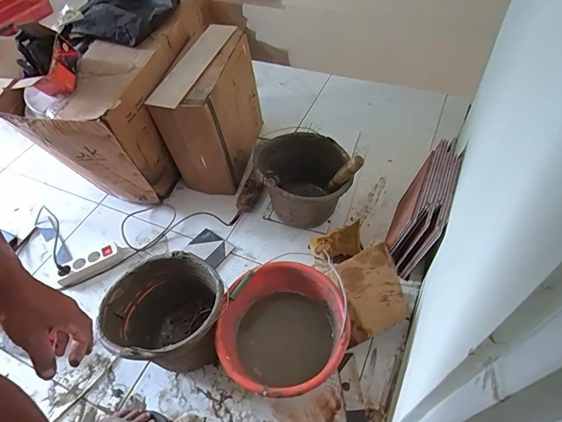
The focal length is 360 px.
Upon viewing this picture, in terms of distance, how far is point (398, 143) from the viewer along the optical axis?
149.0cm

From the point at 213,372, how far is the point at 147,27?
3.203 feet

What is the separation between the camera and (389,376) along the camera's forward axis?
0.877 m

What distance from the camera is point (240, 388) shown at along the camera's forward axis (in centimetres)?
88.8

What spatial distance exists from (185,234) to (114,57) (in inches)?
21.68

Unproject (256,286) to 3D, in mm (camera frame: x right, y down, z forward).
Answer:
(-57, 180, 865)

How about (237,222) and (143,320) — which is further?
(237,222)

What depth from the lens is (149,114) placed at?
104.8 cm

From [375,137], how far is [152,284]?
1.062 m

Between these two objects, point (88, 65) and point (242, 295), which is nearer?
point (242, 295)

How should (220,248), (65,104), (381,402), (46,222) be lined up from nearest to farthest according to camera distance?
(381,402)
(65,104)
(220,248)
(46,222)

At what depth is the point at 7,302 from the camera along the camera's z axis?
0.428 metres

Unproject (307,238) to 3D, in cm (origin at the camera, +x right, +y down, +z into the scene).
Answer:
(8.1, 8.5, 113.6)

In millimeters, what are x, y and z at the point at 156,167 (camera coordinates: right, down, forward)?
(-406, -141, 1194)

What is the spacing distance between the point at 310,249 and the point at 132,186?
0.590 meters

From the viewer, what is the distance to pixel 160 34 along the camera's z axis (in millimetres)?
1066

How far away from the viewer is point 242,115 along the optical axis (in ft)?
4.070

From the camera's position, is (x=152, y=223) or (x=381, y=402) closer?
(x=381, y=402)

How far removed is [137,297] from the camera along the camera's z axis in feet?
3.067

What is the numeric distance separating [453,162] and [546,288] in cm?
82.5

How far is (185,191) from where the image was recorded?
4.328 feet

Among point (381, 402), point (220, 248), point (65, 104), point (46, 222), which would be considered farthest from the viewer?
point (46, 222)

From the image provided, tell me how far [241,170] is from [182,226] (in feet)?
0.956
